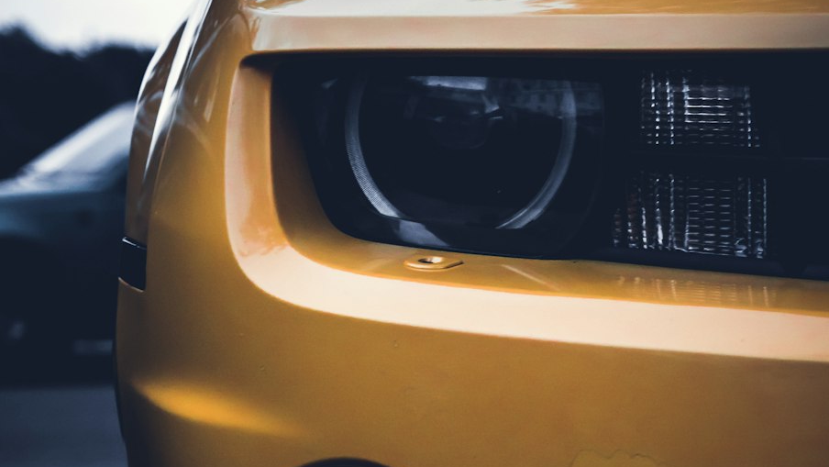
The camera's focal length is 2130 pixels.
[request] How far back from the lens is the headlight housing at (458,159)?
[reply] Roughly 1.87m.
